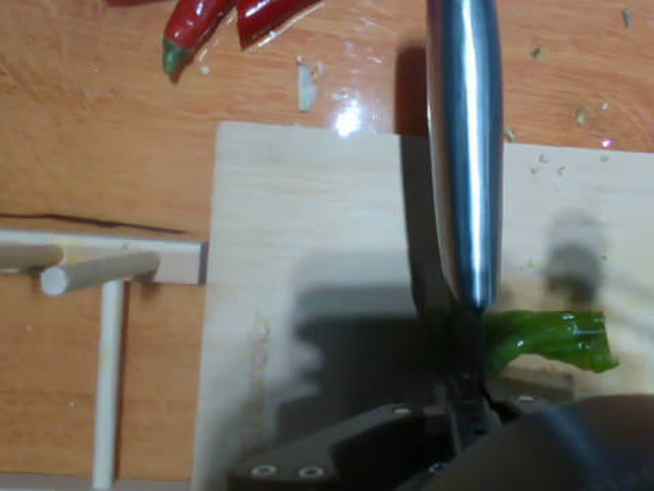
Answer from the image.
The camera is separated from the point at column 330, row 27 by 30 centimeters.
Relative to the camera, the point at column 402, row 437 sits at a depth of 13 centimeters.
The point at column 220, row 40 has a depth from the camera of 30 centimeters.
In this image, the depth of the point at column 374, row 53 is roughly 30 centimeters.
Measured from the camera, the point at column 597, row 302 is 28 centimeters away.
